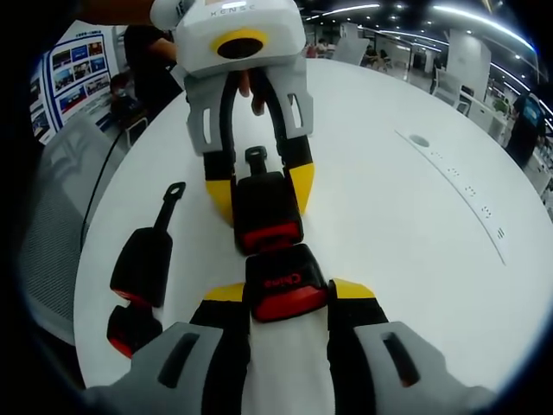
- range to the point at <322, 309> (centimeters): 11.0
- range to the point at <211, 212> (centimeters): 17.7
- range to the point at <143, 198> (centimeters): 20.6
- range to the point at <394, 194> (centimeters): 17.1
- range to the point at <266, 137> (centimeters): 26.3
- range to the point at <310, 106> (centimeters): 12.5
